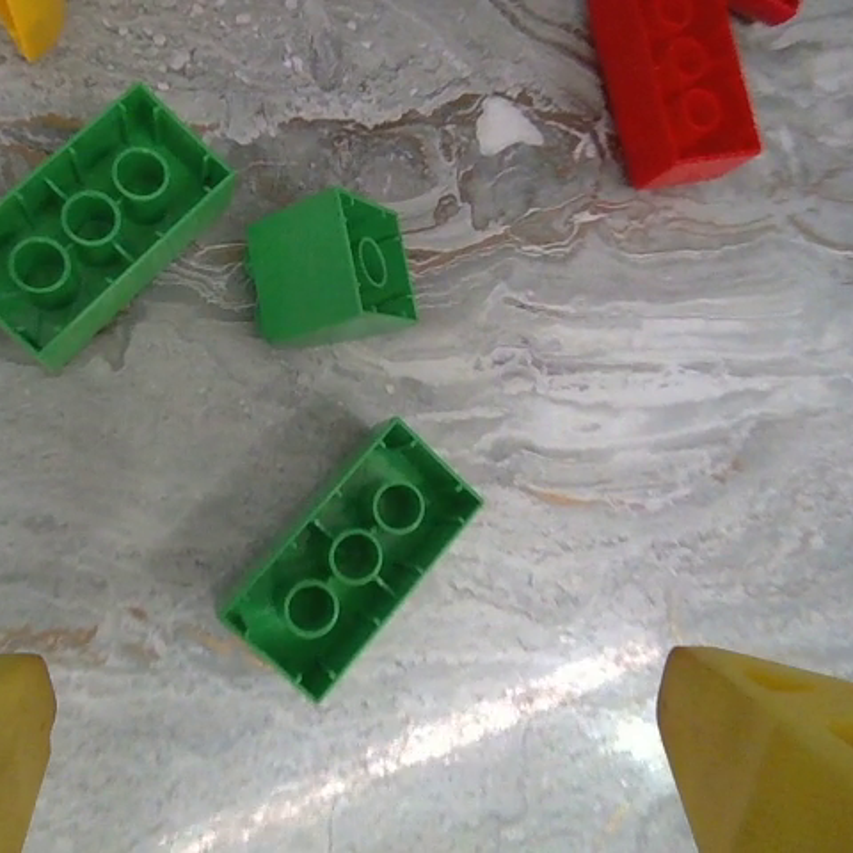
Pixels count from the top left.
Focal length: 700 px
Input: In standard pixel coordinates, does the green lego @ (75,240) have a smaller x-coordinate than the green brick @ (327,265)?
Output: yes
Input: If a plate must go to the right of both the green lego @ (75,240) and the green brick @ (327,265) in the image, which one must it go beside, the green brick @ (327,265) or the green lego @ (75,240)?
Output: the green brick
